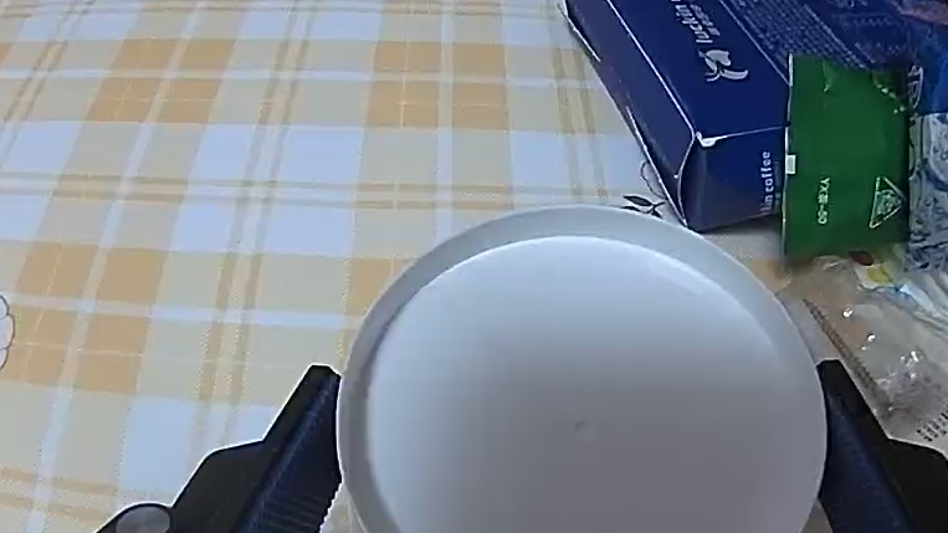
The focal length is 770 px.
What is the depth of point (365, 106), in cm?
25.7
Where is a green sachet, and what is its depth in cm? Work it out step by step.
Pixel: (841, 145)
Endpoints: (844, 256), (847, 66)
Apparent size = √((847 - 844)² + (256 - 66)²) = 190 px
Real size ≈ 5.3 cm
Distance = focal length · real size / apparent size = 770 · 5.3 / 190 = 21.5 cm
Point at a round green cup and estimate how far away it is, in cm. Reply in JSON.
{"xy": [575, 441], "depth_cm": 10.3}
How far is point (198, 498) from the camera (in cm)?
7.7
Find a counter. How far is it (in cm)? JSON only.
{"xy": [78, 117], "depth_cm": 23.2}
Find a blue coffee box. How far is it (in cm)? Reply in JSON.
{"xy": [676, 77], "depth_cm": 22.3}
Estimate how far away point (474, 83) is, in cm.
27.4
